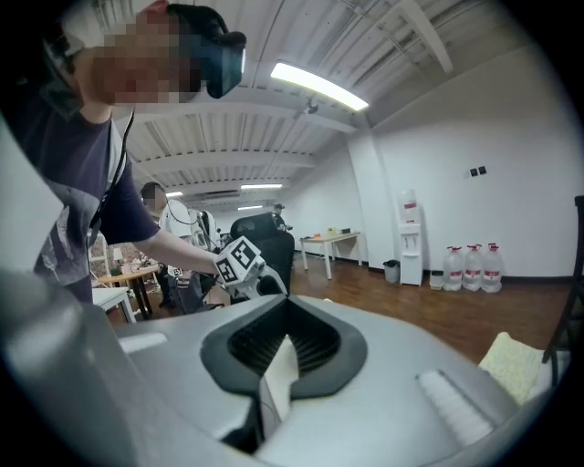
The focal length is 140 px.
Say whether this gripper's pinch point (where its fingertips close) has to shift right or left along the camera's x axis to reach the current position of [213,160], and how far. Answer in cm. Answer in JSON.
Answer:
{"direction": "left", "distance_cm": 152.4}

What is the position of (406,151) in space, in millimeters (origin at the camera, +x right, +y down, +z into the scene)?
(1491, -1034, 1303)

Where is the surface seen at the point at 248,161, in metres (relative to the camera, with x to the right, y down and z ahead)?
(-0.852, -1.488, 2.653)

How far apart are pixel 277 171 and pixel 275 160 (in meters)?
0.848

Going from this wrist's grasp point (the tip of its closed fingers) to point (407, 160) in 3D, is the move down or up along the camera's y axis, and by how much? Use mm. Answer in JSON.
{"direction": "up", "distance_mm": 966}

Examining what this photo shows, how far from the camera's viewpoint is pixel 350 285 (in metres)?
1.737

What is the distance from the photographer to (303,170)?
3.511 m

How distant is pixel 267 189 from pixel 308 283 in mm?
3153

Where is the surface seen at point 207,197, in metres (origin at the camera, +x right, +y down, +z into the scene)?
(-2.454, -1.066, 3.745)

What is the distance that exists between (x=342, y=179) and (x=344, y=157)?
0.422 metres

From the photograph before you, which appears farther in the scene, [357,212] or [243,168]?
[243,168]

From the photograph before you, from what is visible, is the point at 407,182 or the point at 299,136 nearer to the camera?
the point at 407,182

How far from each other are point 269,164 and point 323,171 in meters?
1.205

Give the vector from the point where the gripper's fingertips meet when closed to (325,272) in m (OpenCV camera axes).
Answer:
(0.654, 0.658, 2.297)

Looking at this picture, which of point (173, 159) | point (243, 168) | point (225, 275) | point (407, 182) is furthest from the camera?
point (243, 168)

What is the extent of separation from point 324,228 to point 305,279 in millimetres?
1360

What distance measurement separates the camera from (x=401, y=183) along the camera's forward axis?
146.9 centimetres

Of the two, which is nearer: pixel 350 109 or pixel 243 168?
pixel 350 109

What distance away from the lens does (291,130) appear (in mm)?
2157

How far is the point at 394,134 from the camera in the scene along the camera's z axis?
1.366 m

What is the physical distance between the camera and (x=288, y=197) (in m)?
4.362

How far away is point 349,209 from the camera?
97.16 inches

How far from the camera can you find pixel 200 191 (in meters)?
3.456

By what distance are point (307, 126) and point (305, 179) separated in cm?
150.7

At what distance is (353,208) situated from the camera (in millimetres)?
2375

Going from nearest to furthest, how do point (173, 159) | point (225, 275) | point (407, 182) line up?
point (225, 275), point (407, 182), point (173, 159)

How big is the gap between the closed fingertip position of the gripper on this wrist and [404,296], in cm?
175.8
